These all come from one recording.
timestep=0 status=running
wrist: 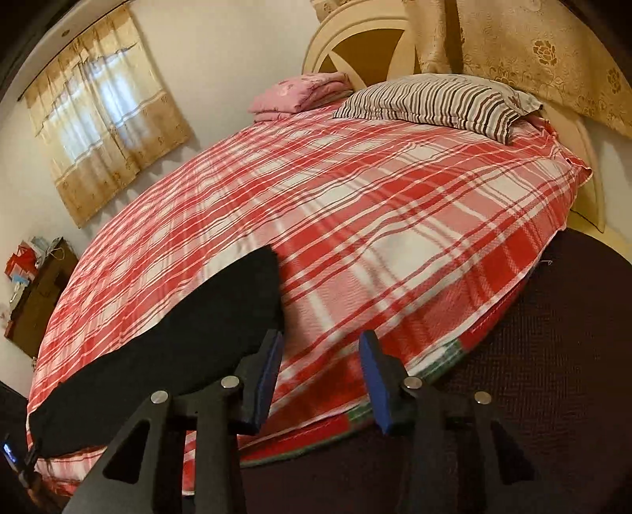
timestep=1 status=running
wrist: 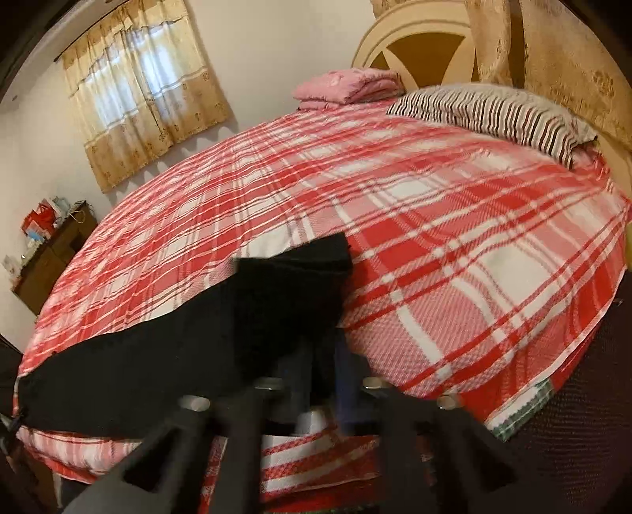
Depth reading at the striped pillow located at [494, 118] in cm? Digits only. 35.4
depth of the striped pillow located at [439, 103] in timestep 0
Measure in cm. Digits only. 41.2
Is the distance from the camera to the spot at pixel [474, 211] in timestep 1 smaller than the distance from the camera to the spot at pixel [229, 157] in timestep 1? Yes
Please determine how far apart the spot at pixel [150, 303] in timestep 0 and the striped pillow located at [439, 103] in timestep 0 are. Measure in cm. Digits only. 71.8
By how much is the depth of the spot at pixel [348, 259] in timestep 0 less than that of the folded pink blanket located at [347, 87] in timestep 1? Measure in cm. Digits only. 66.5
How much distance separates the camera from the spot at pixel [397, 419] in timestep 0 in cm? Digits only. 6.2
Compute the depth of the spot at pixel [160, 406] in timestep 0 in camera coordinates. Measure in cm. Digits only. 5.9
